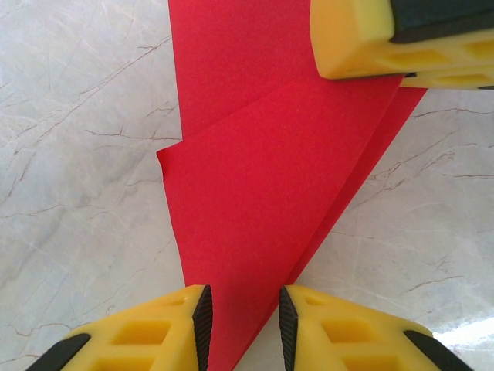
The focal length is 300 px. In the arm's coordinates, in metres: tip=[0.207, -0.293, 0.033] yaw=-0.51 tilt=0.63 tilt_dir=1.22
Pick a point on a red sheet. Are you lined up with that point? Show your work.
Red sheet: at (283, 142)
Spot straight below the gripper: (249, 292)
Gap right in the image ≈ 0.013 m
Gap up in the image ≈ 0.052 m
Image right, in the arm's axes = (cos(yaw), sin(yaw)) = (cos(-0.51), sin(-0.51)) = (0.873, -0.488)
Image up, in the arm's axes = (-sin(yaw), cos(yaw)) = (0.488, 0.873)
Move = gap right × image right + gap up × image up = 0.013 × (0.873, -0.488) + 0.052 × (0.488, 0.873) = (0.037, 0.039) m
Target = tip + move = (0.207, -0.293) + (0.037, 0.039) = (0.244, -0.254) m
Length of the move = √(0.037² + 0.039²) = 0.054 m
Lined up (within 0.02 m)? 0.054 ≥ 0.02, so no
